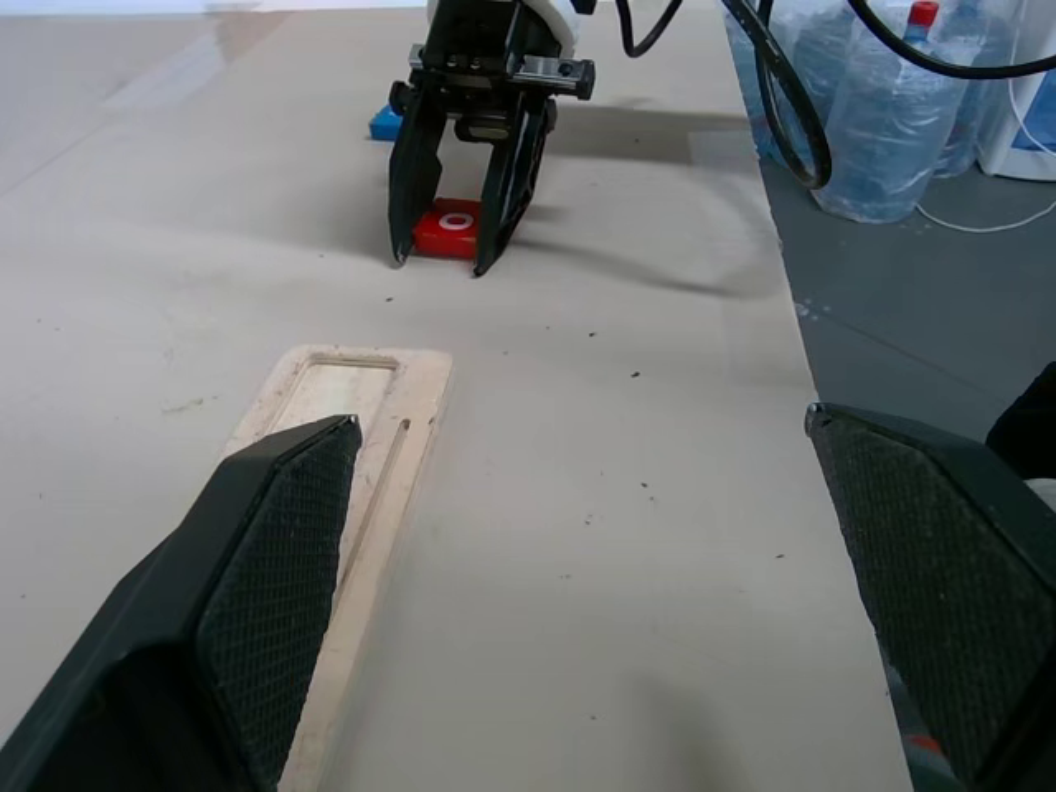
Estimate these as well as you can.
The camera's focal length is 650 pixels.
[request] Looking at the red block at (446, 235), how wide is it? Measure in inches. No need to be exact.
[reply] 1 inch
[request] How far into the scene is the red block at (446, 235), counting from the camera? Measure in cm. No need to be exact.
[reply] 27 centimeters
